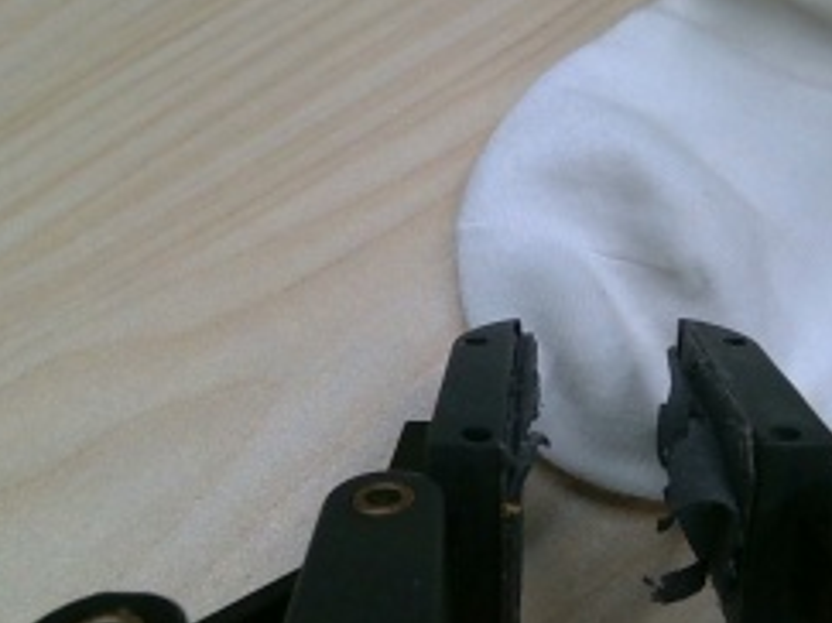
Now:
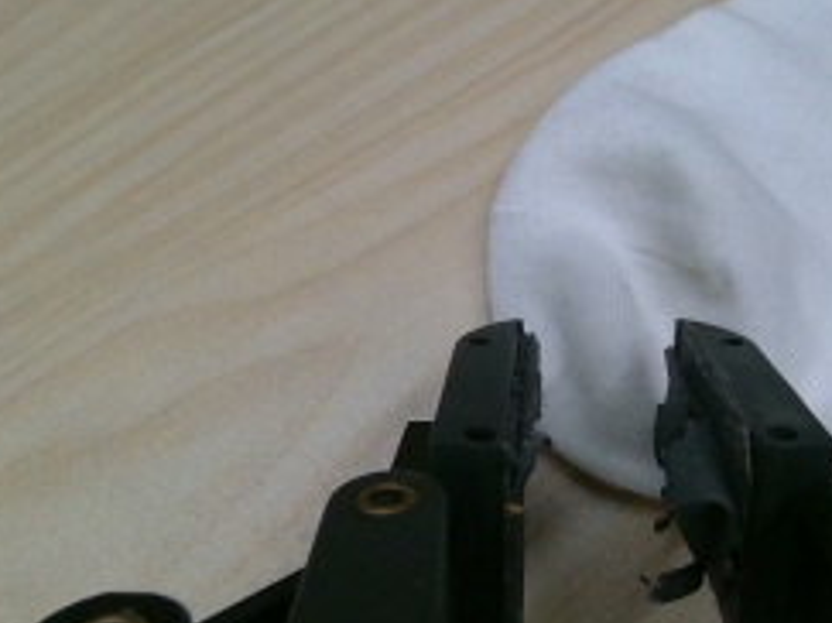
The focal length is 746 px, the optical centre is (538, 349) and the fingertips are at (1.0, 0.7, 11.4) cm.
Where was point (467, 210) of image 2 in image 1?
[424, 229]
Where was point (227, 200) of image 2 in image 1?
[171, 221]
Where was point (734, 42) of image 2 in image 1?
[673, 40]
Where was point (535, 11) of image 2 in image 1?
[476, 30]
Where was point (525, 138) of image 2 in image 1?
[481, 152]
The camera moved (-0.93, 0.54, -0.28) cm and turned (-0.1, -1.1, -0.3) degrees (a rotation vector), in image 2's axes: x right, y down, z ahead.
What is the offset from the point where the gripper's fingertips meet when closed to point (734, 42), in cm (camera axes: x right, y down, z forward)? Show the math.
Same point in image 1: (673, 40)
Lens distortion: small
Corrected for the turn = (673, 40) rotated by (0.1, 1.1, 0.3) degrees = (690, 38)
Shift in x = 690 - 734 = -44 px
Pixels from centre = 690 - 538 = 152 px
Depth = (focal length * move right - pixels from centre * move ahead) / shift = (746 * (-0.93) - 152 * (-0.28)) / (-44) = (-693.78 - (-42.56)) / (-44) = -651.22 / (-44) = 14.8 cm
Right of the camera = (x - centre x) * depth / focal length = (734 - 538) * 14.8 / 746 = 3.9 cm
Down from the camera = (y - centre y) * depth / focal length = (42 - 349) * 14.8 / 746 = -6.1 cm
Offset = (right, down, depth) - fingertips = (3.9, -6.1, 14.8) - (1.0, 0.7, 11.4) = (2.9, -6.8, 3.4) cm
Between the fingers? no
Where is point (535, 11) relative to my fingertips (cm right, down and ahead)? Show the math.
Same point in image 1: (476, 30)
Lens distortion: small
Corrected for the turn = (476, 30) rotated by (0.1, 1.1, 0.3) degrees = (492, 29)
Shift in x = 492 - 535 = -43 px
Pixels from centre = 492 - 538 = -46 px
Depth = (focal length * move right - pixels from centre * move ahead) / shift = (746 * (-0.93) - (-46) * (-0.28)) / (-43) = (-693.78 - 12.88) / (-43) = -706.66 / (-43) = 16.4 cm
Right of the camera = (x - centre x) * depth / focal length = (535 - 538) * 16.4 / 746 = -0.1 cm
Down from the camera = (y - centre y) * depth / focal length = (11 - 349) * 16.4 / 746 = -7.4 cm
Offset = (right, down, depth) - fingertips = (-0.1, -7.4, 16.4) - (1.0, 0.7, 11.4) = (-1.1, -8.1, 5.0) cm
Between the fingers? no
